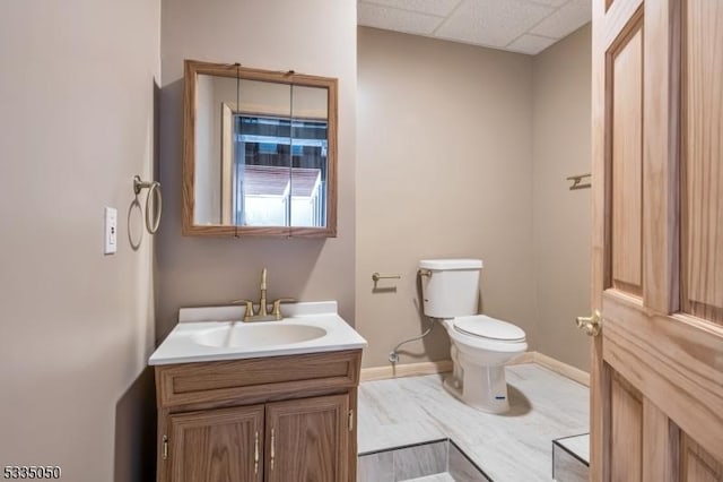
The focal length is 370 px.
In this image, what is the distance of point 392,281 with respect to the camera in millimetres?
2498

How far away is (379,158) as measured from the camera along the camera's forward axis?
2.46 m

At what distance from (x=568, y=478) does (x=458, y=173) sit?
185 cm

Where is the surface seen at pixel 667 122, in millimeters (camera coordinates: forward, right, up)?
(606, 501, 193)

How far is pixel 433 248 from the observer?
258 centimetres

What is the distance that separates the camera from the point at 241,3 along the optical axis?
158 cm

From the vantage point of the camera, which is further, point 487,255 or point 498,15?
point 487,255

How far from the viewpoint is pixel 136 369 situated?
1.25m

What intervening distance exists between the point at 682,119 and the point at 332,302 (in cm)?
136

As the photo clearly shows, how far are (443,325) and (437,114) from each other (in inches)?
56.9

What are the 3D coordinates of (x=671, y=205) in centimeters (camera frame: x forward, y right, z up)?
(60, 50, 6)

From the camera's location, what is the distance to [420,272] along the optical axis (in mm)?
2506

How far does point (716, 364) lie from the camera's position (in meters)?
0.50

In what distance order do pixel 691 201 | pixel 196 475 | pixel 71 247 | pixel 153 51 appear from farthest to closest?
pixel 153 51
pixel 196 475
pixel 71 247
pixel 691 201

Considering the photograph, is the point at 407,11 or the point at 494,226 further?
the point at 494,226

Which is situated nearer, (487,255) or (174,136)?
(174,136)

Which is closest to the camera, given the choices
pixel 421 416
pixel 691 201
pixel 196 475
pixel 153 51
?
pixel 691 201

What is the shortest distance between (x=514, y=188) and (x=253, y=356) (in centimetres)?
233

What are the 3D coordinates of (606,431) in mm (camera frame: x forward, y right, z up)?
(881, 583, -453)

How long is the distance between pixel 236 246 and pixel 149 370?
1.89ft

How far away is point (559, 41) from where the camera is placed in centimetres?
258

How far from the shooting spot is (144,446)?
135cm

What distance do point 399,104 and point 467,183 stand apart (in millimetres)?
739
